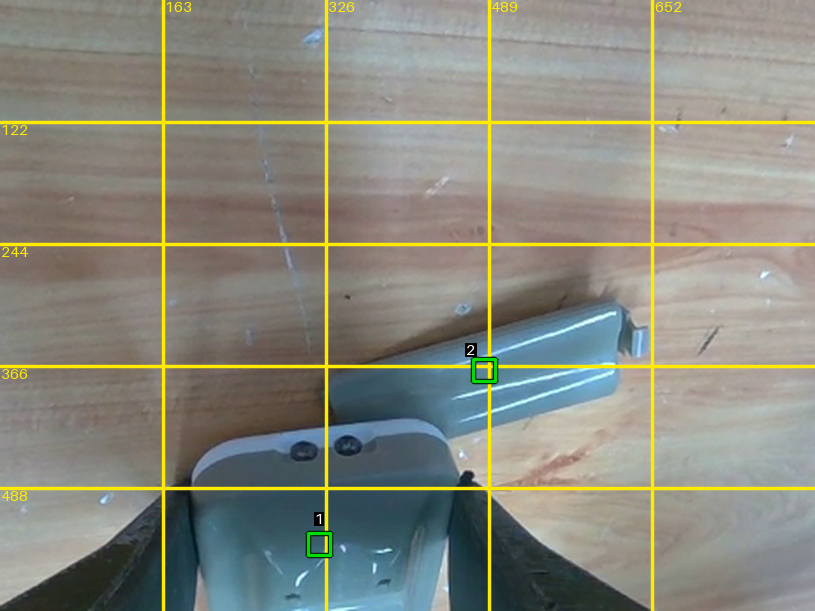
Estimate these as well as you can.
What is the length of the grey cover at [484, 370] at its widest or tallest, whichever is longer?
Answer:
6.4 centimetres
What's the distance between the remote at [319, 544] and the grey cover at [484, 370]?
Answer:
4.5 centimetres
